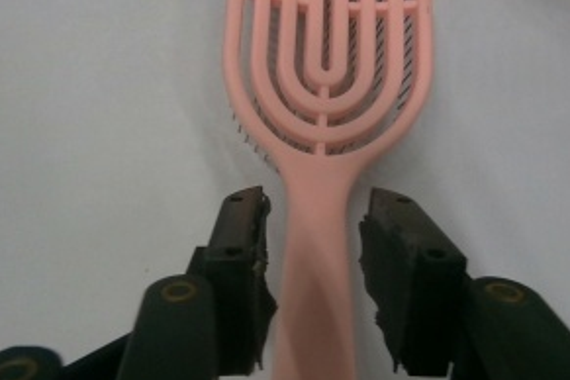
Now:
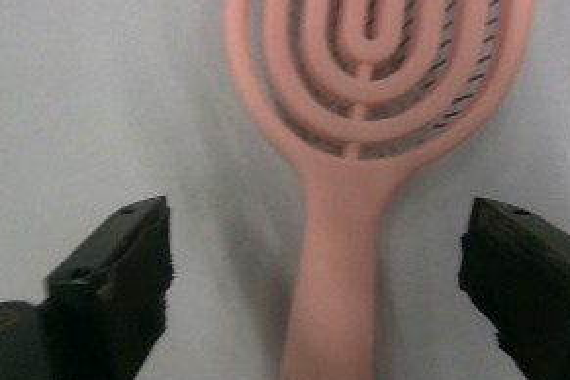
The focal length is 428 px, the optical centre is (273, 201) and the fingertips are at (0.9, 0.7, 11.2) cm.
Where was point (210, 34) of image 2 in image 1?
[210, 85]
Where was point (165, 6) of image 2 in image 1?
[176, 67]
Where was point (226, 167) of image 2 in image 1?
[224, 181]
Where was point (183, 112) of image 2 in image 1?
[192, 141]
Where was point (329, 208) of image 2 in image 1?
[306, 193]
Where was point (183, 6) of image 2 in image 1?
[189, 67]
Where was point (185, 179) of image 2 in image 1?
[194, 190]
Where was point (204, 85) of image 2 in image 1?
[207, 121]
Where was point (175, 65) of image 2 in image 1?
[184, 107]
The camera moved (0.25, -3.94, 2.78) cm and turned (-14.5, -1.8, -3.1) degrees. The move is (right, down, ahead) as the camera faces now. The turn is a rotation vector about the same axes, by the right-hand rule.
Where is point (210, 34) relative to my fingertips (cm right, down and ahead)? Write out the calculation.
Same point in image 1: (210, 85)
Lens distortion: small
Corrected for the turn = (210, 85) rotated by (14.5, 1.8, 3.1) degrees = (228, -45)
Disparity in y = -45 − 34 = -79 px
Pixels from centre = -45 − 201 = -246 px
Depth = (focal length × move down − pixels from centre × move ahead) / disparity = (428 × (-3.94) − (-246) × 2.78) / (-79) = (-1686.32 − (-683.88)) / (-79) = -1002.44 / (-79) = 12.7 cm
Right of the camera = (x − centre x) × depth / focal length = (210 − 273) × 12.7 / 428 = -1.9 cm
Down from the camera = (y − centre y) × depth / focal length = (34 − 201) × 12.7 / 428 = -5.0 cm
Offset = (right, down, depth) − fingertips = (-1.9, -5.0, 12.7) − (0.9, 0.7, 11.2) = (-2.8, -5.7, 1.5) cm
Between the fingers? no
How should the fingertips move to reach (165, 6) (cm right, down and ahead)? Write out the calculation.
Same point in image 1: (176, 67)
Lens distortion: small
Corrected for the turn = (176, 67) rotated by (14.5, 1.8, 3.1) degrees = (190, -69)
Disparity in y = -69 − 6 = -75 px
Pixels from centre = -69 − 201 = -270 px
Depth = (focal length × move down − pixels from centre × move ahead) / disparity = (428 × (-3.94) − (-270) × 2.78) / (-75) = (-1686.32 − (-750.6)) / (-75) = -935.72 / (-75) = 12.5 cm
Right of the camera = (x − centre x) × depth / focal length = (165 − 273) × 12.5 / 428 = -3.2 cm
Down from the camera = (y − centre y) × depth / focal length = (6 − 201) × 12.5 / 428 = -5.7 cm
Offset = (right, down, depth) − fingertips = (-3.2, -5.7, 12.5) − (0.9, 0.7, 11.2) = (-4.1, -6.4, 1.3) cm
Between the fingers? no
